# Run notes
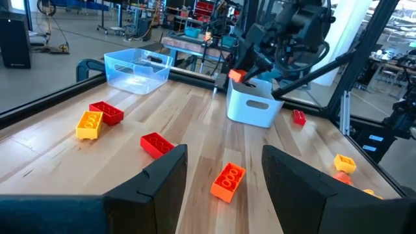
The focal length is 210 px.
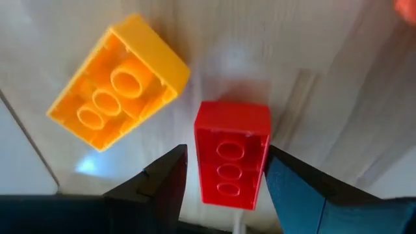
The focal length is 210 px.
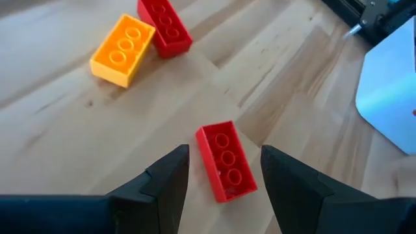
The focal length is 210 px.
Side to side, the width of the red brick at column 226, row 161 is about 3.6cm.
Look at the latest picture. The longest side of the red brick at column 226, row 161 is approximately 6.4cm.
